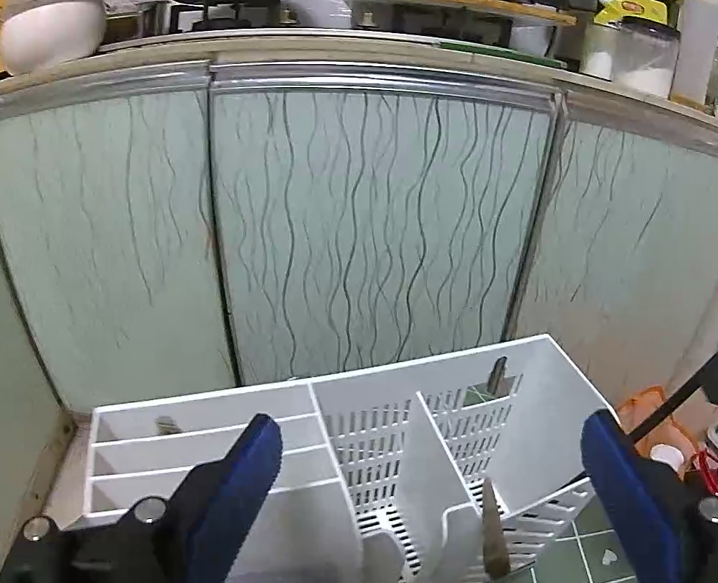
- Quick sanity check: the white utensil organizer at (356, 469) more than 200 millimetres out from the camera? Return a boolean.
= true
- What's the depth to the point at (85, 252) in mm? Just the number.
= 615
- Work out which of the point at (162, 373) and the brown wooden chopstick at (494, 530) is closer to the camera.
= brown wooden chopstick at (494, 530)
- Can you tell how far the point at (372, 252) is from the camera in mm? Just the number.
= 623
